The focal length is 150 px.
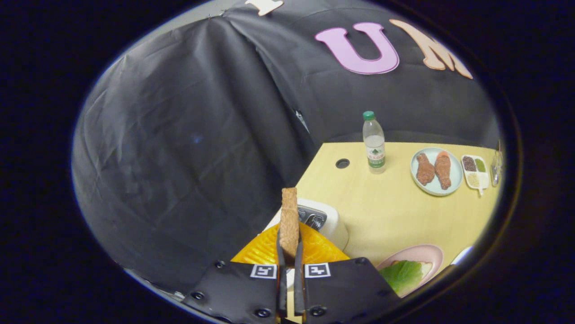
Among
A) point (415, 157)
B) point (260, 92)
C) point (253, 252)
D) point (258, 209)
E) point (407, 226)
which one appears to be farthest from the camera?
point (258, 209)

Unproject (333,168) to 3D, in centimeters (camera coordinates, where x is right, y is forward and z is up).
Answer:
(16.1, 55.3, -0.3)

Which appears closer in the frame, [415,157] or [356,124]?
[415,157]

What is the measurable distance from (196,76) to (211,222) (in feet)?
2.40

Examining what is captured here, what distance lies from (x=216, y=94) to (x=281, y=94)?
313 millimetres

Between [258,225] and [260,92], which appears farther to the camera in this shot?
[258,225]

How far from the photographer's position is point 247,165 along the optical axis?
641 millimetres

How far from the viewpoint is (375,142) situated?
1.182 feet

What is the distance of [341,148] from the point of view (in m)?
0.63

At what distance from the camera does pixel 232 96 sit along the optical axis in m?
0.53

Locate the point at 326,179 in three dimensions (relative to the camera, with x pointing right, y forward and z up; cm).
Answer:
(12.9, 52.3, -4.8)

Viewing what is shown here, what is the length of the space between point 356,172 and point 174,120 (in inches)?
28.23

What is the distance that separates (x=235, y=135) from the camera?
23.05 inches

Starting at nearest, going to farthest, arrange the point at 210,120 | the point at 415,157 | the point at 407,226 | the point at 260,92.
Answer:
the point at 407,226 → the point at 415,157 → the point at 210,120 → the point at 260,92

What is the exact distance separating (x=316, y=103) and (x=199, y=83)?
0.55m

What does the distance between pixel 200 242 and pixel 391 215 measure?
29.60 inches

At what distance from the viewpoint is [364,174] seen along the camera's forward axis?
1.508ft

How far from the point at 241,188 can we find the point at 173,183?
0.31 meters

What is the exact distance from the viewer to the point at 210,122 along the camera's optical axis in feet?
1.66

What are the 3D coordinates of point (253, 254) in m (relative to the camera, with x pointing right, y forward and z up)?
(-0.026, 0.083, -0.068)

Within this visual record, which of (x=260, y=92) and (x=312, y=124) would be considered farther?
(x=312, y=124)

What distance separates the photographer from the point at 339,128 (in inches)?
26.66

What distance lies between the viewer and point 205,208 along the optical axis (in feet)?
1.72
